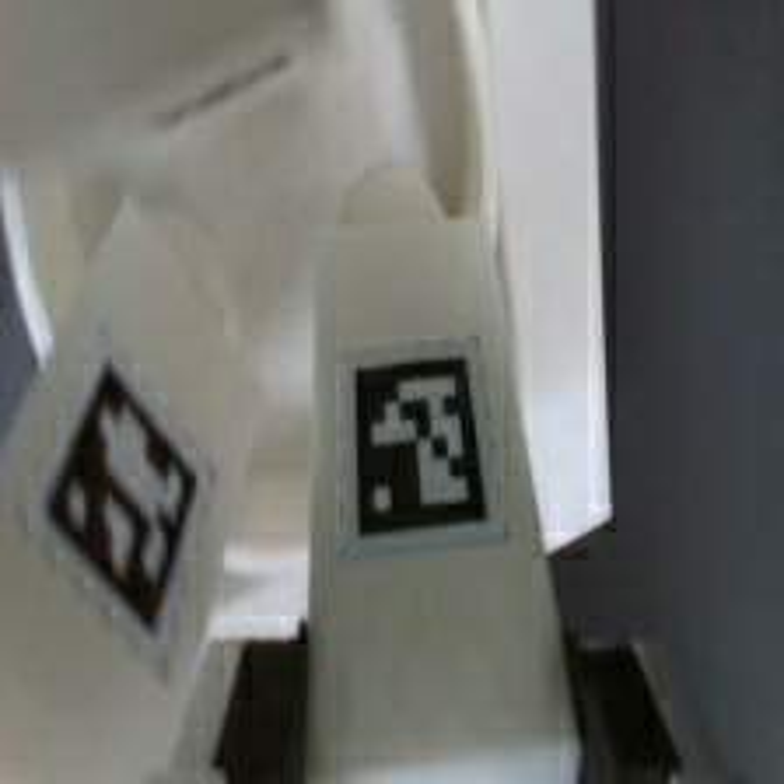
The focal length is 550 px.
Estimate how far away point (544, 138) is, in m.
0.116
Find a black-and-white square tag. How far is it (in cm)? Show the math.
Pixel: (117, 495)
Edges: (39, 474), (201, 517)
Apparent span = sqrt((201 - 39)**2 + (517 - 474)**2) = 168 px
Real span ~ 2.9 cm
Distance from the camera = focal length * real span / apparent span = 550 * 2.9 / 168 = 9.5 cm
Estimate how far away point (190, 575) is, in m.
0.103
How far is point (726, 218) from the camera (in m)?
0.160
